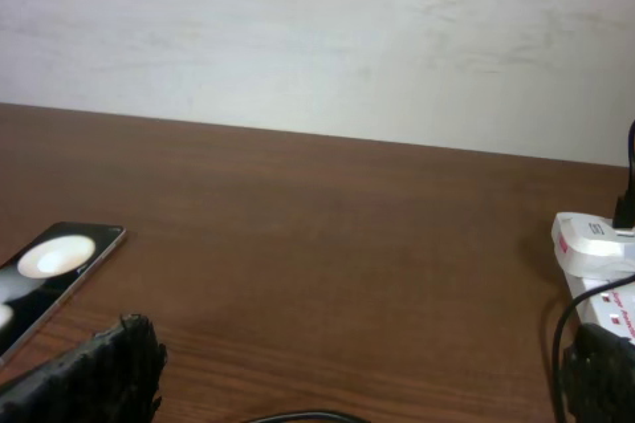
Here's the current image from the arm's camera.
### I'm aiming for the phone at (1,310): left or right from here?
left

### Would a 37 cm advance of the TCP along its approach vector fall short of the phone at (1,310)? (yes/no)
no

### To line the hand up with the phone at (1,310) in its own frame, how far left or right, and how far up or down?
26.9 cm left and 14.4 cm down

